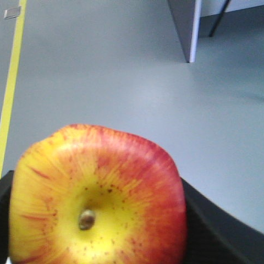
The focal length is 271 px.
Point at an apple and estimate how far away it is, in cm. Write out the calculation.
Location: (98, 198)
Opposite edges: (11, 194), (184, 194)
Span in pixels = 184 - 11 = 173 px
Actual span: about 6.1 cm
Depth = focal length * actual span / span in pixels = 271 * 6.1 / 173 = 9.6 cm
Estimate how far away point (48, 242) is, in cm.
9.0
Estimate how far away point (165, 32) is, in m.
1.580
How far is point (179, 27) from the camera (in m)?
1.496
